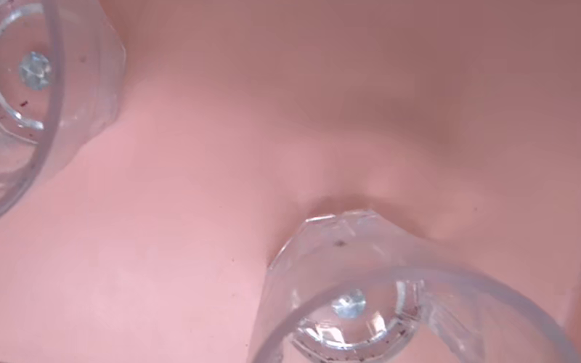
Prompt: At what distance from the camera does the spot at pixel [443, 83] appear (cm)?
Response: 19.7 cm

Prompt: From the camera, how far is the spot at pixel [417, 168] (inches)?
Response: 8.0 in

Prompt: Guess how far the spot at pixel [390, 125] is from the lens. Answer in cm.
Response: 19.8 cm

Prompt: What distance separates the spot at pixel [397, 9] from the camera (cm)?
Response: 19.1 cm

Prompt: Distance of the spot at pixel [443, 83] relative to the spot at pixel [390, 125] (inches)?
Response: 0.9 in

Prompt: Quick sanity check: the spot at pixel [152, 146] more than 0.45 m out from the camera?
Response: no

